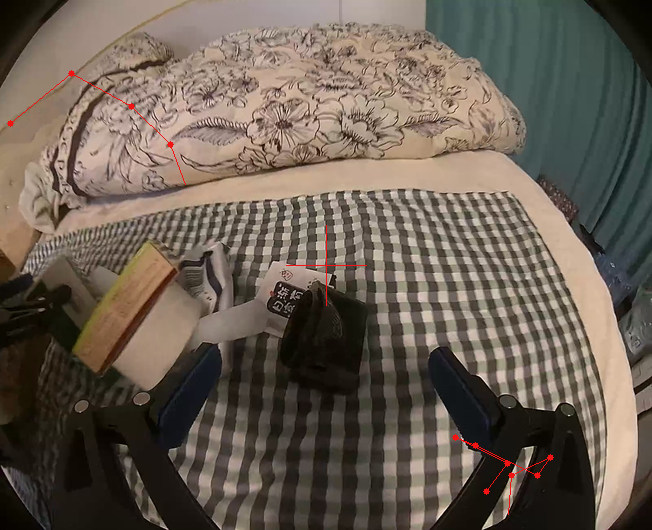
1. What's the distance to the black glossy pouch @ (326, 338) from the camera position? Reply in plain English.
Estimated at 0.150 m.
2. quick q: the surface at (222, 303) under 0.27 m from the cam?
yes
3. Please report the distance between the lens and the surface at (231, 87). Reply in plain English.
0.299 m.
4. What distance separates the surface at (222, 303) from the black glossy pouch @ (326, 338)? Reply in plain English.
~0.082 m
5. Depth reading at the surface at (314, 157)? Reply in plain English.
Its depth is about 0.351 m.
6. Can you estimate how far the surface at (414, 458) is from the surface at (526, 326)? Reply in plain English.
Just about 0.150 m.
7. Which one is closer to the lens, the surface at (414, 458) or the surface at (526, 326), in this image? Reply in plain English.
The surface at (414, 458), it seems.
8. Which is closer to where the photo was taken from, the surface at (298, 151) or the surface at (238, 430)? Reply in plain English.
the surface at (238, 430)
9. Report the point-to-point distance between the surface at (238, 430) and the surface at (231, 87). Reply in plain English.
Approximately 0.444 m.
